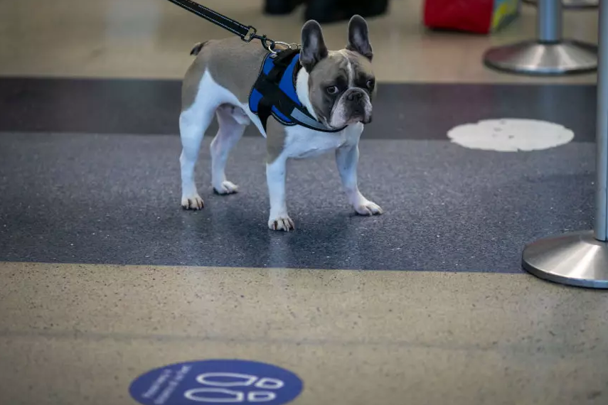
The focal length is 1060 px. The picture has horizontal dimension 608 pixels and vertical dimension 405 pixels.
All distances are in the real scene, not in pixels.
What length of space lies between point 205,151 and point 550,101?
1.92m

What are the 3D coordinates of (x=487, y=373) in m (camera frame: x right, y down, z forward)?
(0.49, 0.46, 2.84)

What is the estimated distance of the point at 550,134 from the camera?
16.9 feet

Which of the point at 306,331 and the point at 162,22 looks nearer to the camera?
the point at 306,331

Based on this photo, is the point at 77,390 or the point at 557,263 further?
the point at 557,263

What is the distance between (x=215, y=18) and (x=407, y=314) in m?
1.32

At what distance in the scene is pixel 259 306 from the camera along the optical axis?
3307 mm

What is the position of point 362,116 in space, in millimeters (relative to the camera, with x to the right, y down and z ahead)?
(198, -291, 3609)

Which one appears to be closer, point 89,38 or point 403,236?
point 403,236

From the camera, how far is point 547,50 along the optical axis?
6.45 m

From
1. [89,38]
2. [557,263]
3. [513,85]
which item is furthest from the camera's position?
[89,38]

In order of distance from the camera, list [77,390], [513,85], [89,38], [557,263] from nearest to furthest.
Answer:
1. [77,390]
2. [557,263]
3. [513,85]
4. [89,38]

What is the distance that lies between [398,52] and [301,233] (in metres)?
3.19

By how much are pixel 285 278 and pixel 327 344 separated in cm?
54

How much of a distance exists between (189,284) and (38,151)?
74.5 inches

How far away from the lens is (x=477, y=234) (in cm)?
390

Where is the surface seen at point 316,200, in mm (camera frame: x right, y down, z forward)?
(52, -10, 4344)

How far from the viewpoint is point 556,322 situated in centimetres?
314

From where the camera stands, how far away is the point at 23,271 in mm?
3656

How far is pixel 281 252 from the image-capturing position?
3.78 metres

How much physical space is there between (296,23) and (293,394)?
5.25 metres

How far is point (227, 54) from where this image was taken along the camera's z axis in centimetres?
396

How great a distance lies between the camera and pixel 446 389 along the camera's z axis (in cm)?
276
